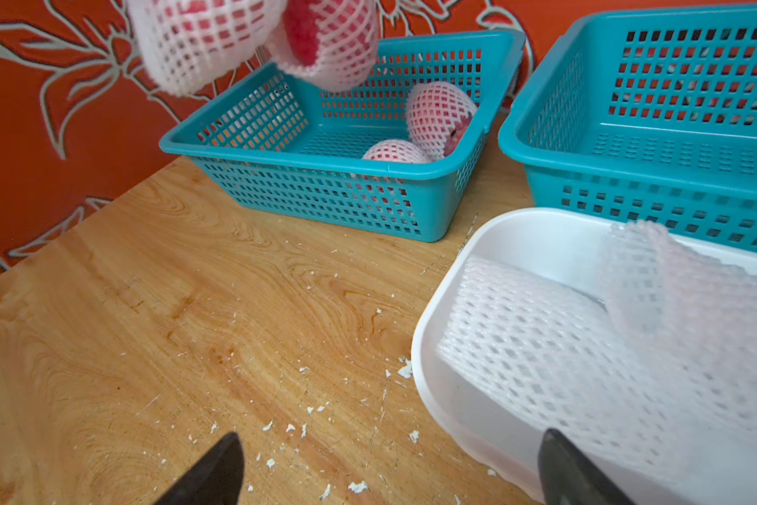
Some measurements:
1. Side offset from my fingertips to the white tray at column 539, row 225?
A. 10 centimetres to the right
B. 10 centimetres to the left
A
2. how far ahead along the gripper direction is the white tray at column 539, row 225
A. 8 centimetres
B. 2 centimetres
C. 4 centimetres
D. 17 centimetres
D
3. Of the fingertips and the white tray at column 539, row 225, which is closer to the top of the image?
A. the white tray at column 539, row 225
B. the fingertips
A
